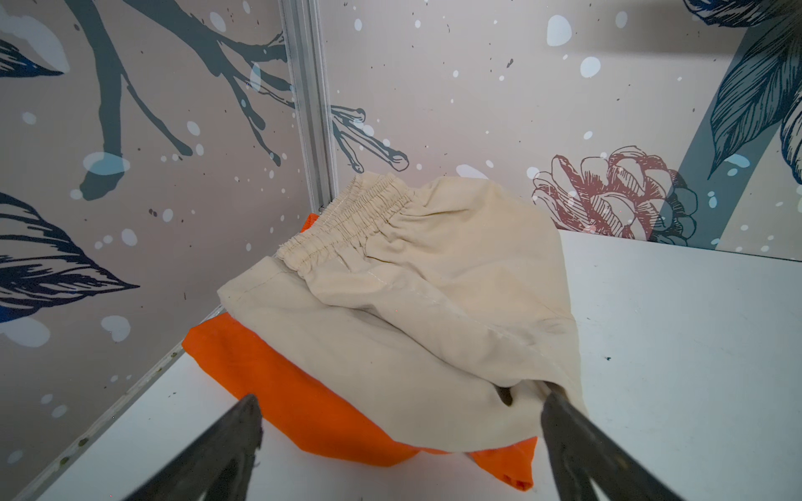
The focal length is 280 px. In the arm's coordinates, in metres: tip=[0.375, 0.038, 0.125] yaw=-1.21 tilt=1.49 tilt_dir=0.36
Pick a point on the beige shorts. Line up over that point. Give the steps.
Beige shorts: at (412, 304)
Going straight down, the gripper lands: below the picture
Gap right in the picture ≈ 0.014 m
Gap up in the picture ≈ 0.105 m
Picture right, in the arm's axes = (cos(yaw), sin(yaw)) = (cos(-1.21), sin(-1.21)) = (0.353, -0.936)
Picture up, in the arm's axes = (-sin(yaw), cos(yaw)) = (0.936, 0.353)
Move = gap right * picture right + gap up * picture up = 0.014 * (0.353, -0.936) + 0.105 * (0.936, 0.353) = (0.103, 0.024) m
Target = tip + move = (0.375, 0.038) + (0.103, 0.024) = (0.478, 0.062) m
Distance to move = sqrt(0.103^2 + 0.024^2) = 0.106 m
Lined up already (within 0.02 m)? 0.106 >= 0.02, so no
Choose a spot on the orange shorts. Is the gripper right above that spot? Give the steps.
Orange shorts: at (282, 390)
Going straight down, the gripper lands: below the picture
Gap right in the picture ≈ -0.080 m
Gap up in the picture ≈ 0.070 m
Picture right, in the arm's axes = (cos(yaw), sin(yaw)) = (cos(-1.21), sin(-1.21)) = (0.353, -0.936)
Picture up, in the arm's axes = (-sin(yaw), cos(yaw)) = (0.936, 0.353)
Move = gap right * picture right + gap up * picture up = -0.080 * (0.353, -0.936) + 0.070 * (0.936, 0.353) = (0.037, 0.100) m
Target = tip + move = (0.375, 0.038) + (0.037, 0.100) = (0.412, 0.138) m
Distance to move = sqrt(0.037^2 + 0.100^2) = 0.107 m
Lined up (within 0.02 m)? 0.107 >= 0.02, so no
